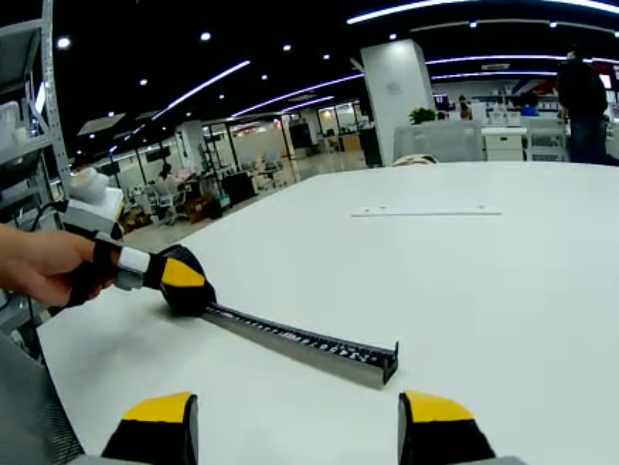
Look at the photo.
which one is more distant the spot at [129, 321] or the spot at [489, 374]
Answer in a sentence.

Of the pair the spot at [129, 321] and the spot at [489, 374], the one farther out is the spot at [129, 321].

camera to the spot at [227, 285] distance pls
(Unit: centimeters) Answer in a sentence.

Looking through the camera, the spot at [227, 285] is about 41.9 centimeters away.

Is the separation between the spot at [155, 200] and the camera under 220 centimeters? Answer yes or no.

no

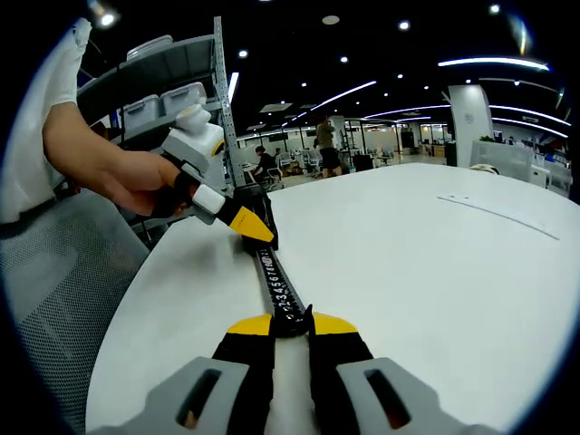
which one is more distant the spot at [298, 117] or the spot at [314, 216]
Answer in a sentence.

Of the pair the spot at [298, 117] and the spot at [314, 216], the one farther out is the spot at [298, 117].

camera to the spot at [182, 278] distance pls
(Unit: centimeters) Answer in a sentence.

Looking through the camera, the spot at [182, 278] is about 21.2 centimeters away.

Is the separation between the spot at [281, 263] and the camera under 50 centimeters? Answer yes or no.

yes

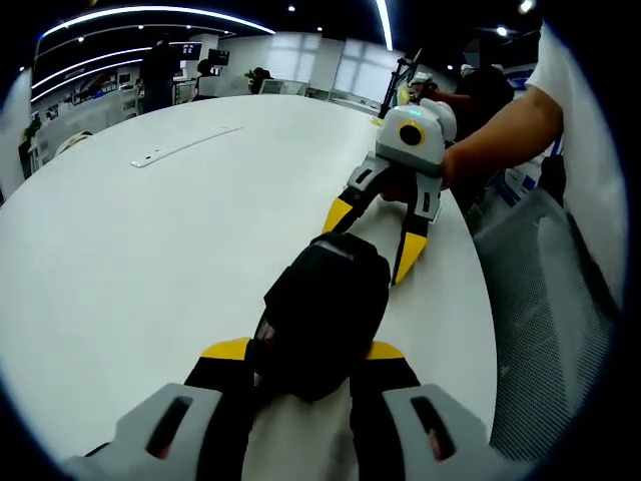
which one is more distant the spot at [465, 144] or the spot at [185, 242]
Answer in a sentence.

Of the pair the spot at [465, 144] and the spot at [185, 242], the one farther out is the spot at [465, 144].

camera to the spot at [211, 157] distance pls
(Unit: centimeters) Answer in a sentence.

Looking through the camera, the spot at [211, 157] is about 31.0 centimeters away.

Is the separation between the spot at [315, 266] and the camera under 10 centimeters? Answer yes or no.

yes

